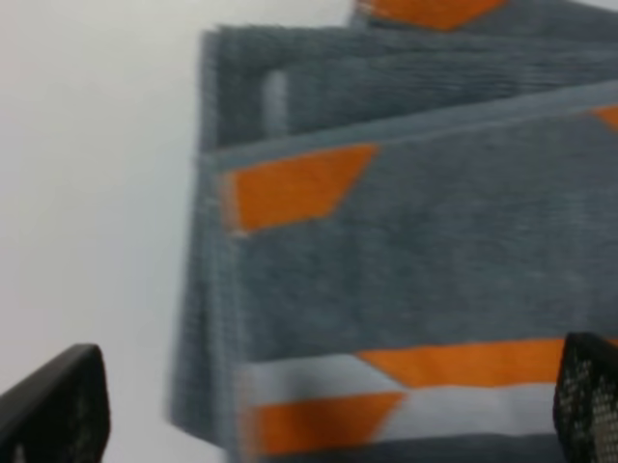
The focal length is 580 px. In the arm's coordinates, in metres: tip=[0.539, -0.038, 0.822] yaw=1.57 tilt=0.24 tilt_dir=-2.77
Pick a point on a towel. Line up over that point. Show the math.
Towel: at (407, 242)
Where the gripper would land: (342, 279)
Gap right in the image ≈ 0.022 m
Gap up in the image ≈ 0.014 m
Image right, in the arm's axes = (cos(yaw), sin(yaw)) = (cos(1.57), sin(1.57)) = (0.001, 1.000)
Image up, in the arm's axes = (-sin(yaw), cos(yaw)) = (-1.000, 0.001)
Move = gap right · image right + gap up · image up = 0.022 · (0.001, 1.000) + 0.014 · (-1.000, 0.001) = (-0.014, 0.022) m
Target = tip + move = (0.539, -0.038) + (-0.014, 0.022) = (0.525, -0.016) m
Length of the move = √((-0.014)² + 0.022²) = 0.026 m
Lined up before the move (within 0.02 m)? 0.026 ≥ 0.02, so no
